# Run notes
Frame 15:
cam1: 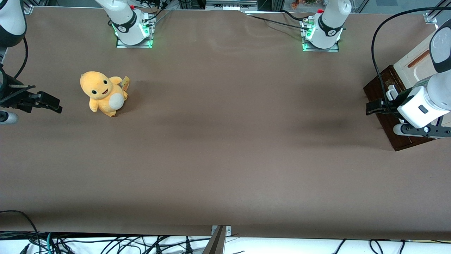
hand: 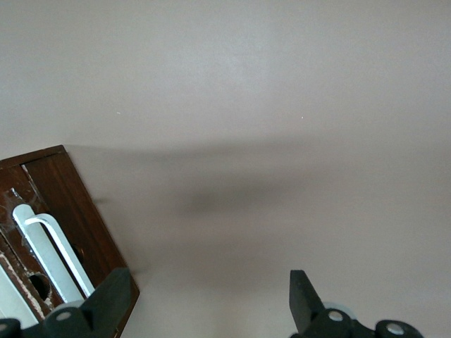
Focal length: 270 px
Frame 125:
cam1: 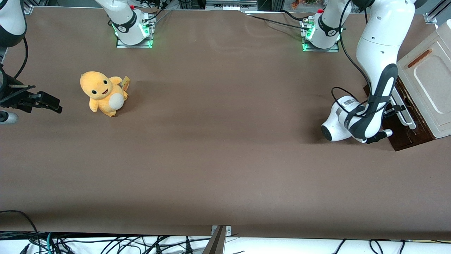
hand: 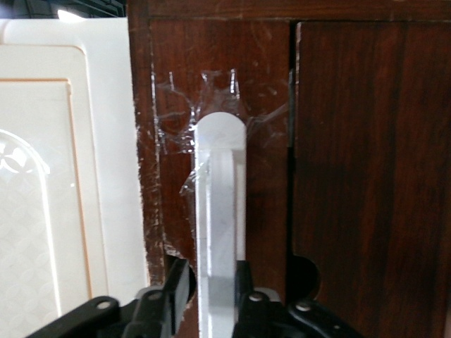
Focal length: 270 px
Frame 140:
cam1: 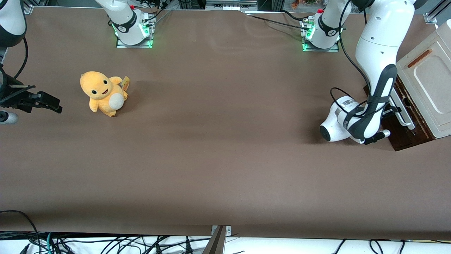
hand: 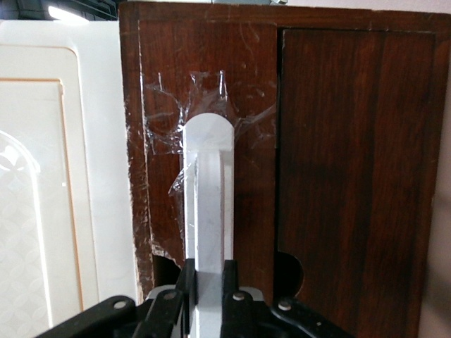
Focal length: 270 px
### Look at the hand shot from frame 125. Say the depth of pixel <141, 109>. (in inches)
6.3 inches

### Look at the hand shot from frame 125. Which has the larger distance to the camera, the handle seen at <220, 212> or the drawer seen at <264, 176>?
the drawer

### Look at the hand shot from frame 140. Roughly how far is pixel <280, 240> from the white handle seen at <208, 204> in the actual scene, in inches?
2.9 inches

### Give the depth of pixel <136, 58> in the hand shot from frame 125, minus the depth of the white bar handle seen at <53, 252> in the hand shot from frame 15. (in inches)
-9.2 inches

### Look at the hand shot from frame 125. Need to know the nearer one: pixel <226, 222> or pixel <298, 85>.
pixel <226, 222>

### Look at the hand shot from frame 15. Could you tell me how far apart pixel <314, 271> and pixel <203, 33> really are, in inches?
20.2 inches

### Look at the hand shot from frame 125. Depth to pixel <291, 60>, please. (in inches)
6.1 inches

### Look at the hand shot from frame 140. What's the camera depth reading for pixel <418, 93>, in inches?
6.8 inches

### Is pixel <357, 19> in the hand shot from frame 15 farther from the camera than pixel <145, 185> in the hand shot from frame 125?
yes

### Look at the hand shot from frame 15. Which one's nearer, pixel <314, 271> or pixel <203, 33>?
pixel <203, 33>

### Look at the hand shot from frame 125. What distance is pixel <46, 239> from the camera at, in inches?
7.1 inches

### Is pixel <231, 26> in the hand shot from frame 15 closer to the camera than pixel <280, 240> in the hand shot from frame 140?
no

